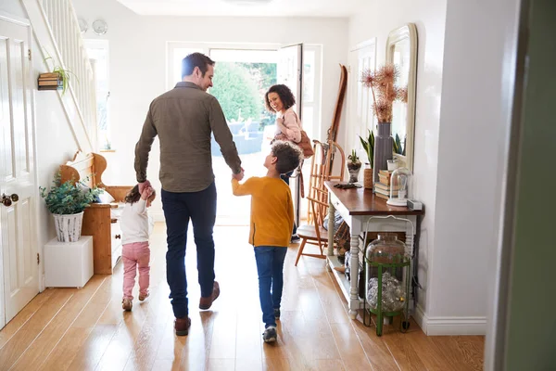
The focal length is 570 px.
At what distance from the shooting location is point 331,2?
220 inches

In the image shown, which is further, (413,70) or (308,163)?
(308,163)

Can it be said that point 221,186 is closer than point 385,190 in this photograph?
No

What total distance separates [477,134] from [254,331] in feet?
5.90

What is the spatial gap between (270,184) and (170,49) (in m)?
3.96

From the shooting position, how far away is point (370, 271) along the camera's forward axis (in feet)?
12.1

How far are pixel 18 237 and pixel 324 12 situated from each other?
394 centimetres

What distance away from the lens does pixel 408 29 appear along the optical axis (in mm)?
3842

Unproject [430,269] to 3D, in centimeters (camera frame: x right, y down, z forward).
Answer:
(94, 52, 353)

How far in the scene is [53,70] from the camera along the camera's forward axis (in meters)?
4.41

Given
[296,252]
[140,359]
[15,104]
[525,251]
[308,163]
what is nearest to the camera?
[525,251]

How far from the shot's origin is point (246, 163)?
10477 millimetres

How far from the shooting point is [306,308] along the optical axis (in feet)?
13.1

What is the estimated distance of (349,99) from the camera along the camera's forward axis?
21.0 ft

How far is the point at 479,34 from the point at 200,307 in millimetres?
2454

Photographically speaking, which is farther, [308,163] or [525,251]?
[308,163]

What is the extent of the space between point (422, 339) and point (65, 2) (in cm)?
390

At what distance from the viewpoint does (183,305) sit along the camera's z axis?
11.5ft

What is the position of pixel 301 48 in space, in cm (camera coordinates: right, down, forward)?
(25, -143, 600)

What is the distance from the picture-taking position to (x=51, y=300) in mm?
4051

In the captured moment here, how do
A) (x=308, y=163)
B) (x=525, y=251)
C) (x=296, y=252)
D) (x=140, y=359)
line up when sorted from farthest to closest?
(x=308, y=163) > (x=296, y=252) > (x=140, y=359) > (x=525, y=251)

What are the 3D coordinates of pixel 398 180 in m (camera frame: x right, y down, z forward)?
(0.79, -0.03, 3.76)

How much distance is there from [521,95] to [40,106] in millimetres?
4097
